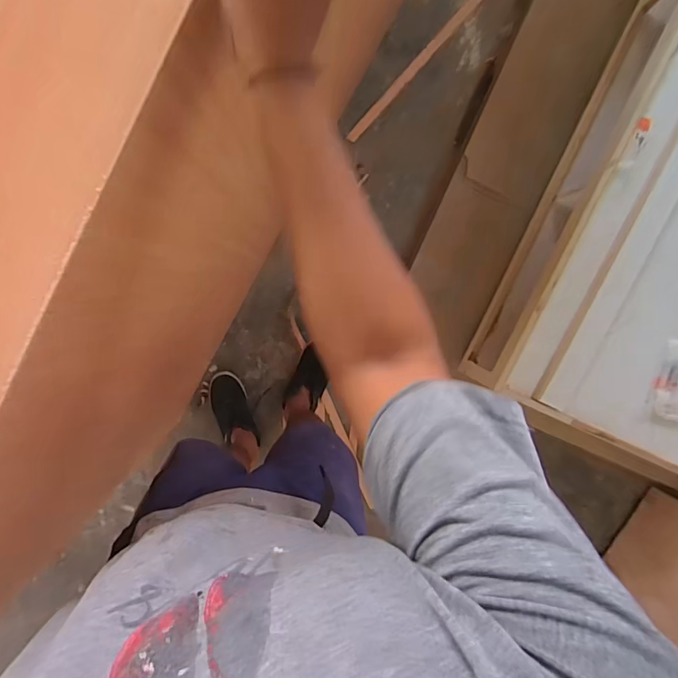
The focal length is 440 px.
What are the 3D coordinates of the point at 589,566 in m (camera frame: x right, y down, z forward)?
(0.125, 0.114, 0.212)

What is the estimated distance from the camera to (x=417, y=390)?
0.934ft

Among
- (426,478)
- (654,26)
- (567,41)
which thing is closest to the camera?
(426,478)

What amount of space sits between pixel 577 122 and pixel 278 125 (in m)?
1.213

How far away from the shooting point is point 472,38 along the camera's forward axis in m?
1.274

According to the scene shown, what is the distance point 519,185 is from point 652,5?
48.7cm

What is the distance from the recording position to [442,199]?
1.271 metres

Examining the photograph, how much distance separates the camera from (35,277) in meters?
0.299

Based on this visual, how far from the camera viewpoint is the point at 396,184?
50.83 inches

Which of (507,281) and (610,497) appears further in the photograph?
(610,497)

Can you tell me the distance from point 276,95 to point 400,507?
0.929 feet

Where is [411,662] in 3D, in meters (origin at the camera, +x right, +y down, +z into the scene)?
(0.032, 0.143, 0.186)

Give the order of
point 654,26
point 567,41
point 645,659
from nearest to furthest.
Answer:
point 645,659 < point 654,26 < point 567,41

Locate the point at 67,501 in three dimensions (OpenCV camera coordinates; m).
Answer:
(-0.352, 0.212, 0.564)

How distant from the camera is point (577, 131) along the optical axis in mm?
1203

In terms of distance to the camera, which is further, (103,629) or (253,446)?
(253,446)

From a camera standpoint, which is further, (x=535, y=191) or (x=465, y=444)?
(x=535, y=191)

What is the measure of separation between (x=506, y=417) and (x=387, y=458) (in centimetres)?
9.0

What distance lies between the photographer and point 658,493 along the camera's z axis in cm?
144.9

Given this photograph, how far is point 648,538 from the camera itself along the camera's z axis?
57.03 inches

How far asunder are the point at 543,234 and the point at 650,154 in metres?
0.286

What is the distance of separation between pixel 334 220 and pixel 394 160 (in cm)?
104.1

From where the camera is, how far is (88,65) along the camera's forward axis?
28.6 centimetres
